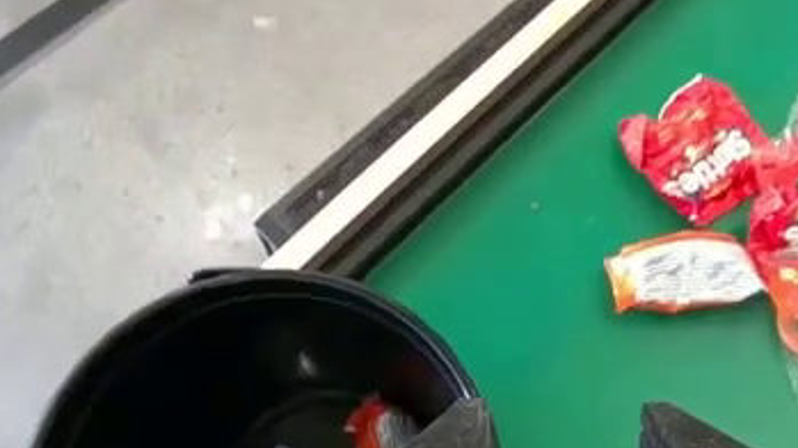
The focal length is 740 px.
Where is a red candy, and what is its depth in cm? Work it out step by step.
Pixel: (689, 147)
Endpoints: (665, 105), (738, 202)
Size in pixels = √((738 − 665)² + (202 − 105)²) = 121 px
Actual size ≈ 6.5 cm
Depth = focal length × actual size ÷ size in pixels = 740 × 6.5 ÷ 121 = 39.8 cm
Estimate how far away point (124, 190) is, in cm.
128.3
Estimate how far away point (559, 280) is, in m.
0.374
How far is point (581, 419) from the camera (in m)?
0.351
